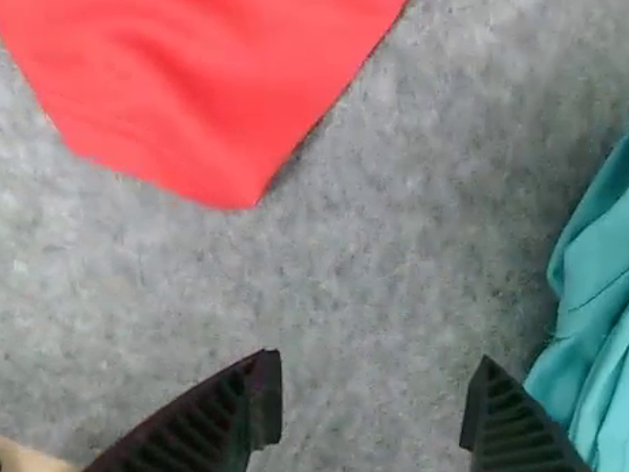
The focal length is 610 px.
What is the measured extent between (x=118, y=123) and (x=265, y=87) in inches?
1.79

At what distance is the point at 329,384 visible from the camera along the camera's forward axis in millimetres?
222

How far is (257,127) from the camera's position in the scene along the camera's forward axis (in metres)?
0.184

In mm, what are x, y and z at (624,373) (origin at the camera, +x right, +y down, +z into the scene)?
(93, 41, 183)

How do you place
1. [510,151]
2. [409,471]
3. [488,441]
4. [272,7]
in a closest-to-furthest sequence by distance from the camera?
1. [488,441]
2. [272,7]
3. [510,151]
4. [409,471]

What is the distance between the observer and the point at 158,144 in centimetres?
18.8

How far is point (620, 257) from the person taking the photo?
179mm

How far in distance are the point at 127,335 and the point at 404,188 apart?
107 millimetres

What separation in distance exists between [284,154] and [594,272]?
0.326 ft

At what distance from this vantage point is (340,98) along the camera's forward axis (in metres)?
0.194

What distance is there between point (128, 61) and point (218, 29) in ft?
0.089

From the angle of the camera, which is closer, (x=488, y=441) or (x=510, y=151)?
(x=488, y=441)

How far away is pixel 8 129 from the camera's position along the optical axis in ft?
0.630

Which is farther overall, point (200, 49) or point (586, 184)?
point (586, 184)

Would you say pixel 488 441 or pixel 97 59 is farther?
pixel 97 59

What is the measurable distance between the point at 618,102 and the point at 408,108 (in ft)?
0.221

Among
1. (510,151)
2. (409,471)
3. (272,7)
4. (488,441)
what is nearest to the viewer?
(488,441)

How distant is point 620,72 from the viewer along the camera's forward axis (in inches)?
7.67

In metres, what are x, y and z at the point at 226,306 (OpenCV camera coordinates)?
(-0.030, 0.024, 0.210)

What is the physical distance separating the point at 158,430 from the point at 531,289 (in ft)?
0.508

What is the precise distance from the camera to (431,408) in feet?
0.744

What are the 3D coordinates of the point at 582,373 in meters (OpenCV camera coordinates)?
(0.086, 0.044, 0.194)

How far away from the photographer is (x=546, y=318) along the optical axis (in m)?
0.219
